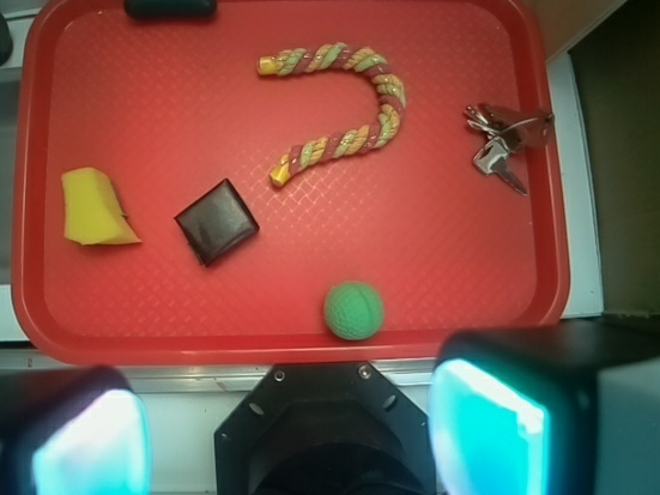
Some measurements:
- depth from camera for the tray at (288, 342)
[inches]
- Somewhere near 11.0 inches.
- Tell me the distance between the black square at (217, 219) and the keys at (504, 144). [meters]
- Just about 0.225 meters.
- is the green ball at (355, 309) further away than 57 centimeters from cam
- no
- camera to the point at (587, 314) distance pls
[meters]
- It's roughly 0.320 meters from the lens.
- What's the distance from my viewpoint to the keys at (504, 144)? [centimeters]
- Approximately 31.1 centimeters.
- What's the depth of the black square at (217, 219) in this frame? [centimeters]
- I'd say 27.5 centimeters.
